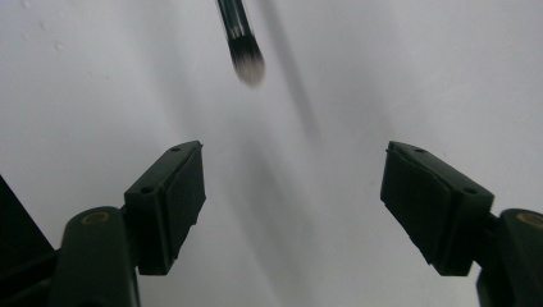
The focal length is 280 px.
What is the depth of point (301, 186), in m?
0.16
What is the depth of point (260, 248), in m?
0.16
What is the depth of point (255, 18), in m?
0.14
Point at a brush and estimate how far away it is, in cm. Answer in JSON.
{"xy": [247, 60], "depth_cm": 14.3}
